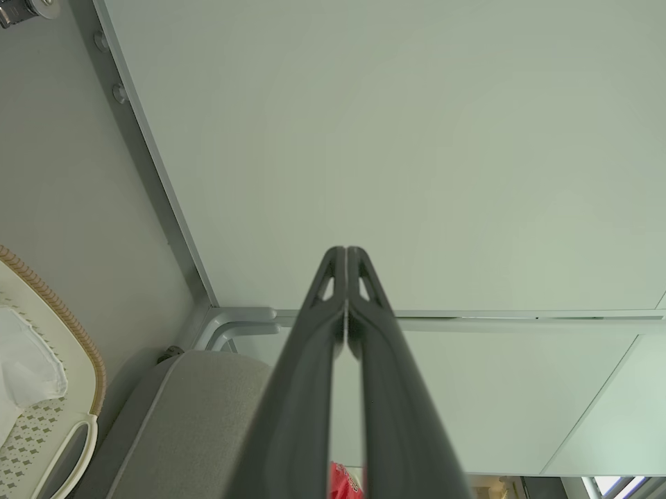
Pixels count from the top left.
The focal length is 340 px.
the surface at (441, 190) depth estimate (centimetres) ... 65.9
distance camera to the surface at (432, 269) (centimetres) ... 75.5
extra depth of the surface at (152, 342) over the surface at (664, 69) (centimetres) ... 25.8
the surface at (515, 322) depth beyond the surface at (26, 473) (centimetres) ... 39.8
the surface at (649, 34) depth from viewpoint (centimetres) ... 47.8
